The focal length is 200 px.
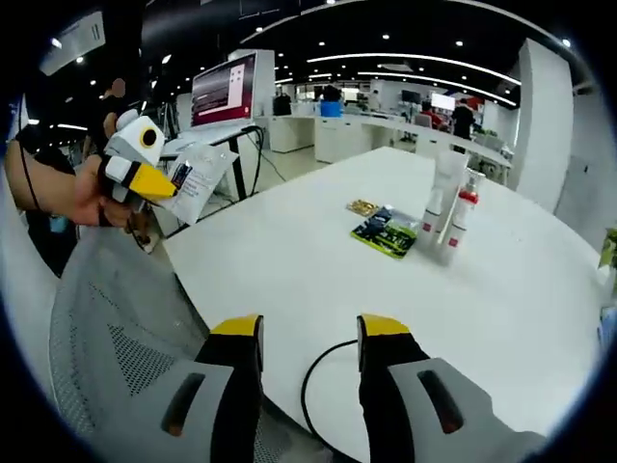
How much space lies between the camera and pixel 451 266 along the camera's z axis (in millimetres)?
318

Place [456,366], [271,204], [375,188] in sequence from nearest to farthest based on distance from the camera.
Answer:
[456,366] → [271,204] → [375,188]

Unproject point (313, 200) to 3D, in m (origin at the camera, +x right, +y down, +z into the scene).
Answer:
(0.009, -0.074, 0.539)

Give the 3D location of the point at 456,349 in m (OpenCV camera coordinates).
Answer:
(0.199, 0.166, 0.188)

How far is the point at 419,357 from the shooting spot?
69 millimetres

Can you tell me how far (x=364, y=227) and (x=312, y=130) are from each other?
3955 mm

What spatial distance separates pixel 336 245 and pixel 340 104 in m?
3.253

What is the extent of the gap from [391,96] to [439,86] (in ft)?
5.006

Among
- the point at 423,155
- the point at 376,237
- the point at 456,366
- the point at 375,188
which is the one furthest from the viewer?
the point at 423,155

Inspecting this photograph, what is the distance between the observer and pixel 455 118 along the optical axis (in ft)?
9.411

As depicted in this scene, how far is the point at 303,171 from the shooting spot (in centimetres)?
287.9

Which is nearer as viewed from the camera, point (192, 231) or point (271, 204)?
point (192, 231)

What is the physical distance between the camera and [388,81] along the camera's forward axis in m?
4.394

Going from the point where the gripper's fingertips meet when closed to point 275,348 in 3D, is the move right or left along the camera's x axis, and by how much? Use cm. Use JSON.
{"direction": "left", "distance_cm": 5.5}

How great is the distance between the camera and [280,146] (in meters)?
3.707

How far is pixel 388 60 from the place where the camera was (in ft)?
12.642

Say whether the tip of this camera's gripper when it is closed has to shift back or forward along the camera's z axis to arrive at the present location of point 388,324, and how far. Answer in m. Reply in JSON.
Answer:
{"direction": "back", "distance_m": 0.031}

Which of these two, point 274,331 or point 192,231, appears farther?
point 192,231

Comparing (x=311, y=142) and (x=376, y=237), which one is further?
(x=311, y=142)

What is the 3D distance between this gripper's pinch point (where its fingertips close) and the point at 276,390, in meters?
0.142

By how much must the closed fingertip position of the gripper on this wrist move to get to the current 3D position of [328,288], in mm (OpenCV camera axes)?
(15, 37, 171)

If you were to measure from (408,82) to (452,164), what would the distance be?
616.3 centimetres

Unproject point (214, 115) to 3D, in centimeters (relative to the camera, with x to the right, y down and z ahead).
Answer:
(-32.8, -38.5, 56.6)

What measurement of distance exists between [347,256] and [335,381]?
0.720ft

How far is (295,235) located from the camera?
40.9cm

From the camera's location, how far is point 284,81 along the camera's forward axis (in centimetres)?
459.8

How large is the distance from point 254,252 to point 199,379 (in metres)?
0.328
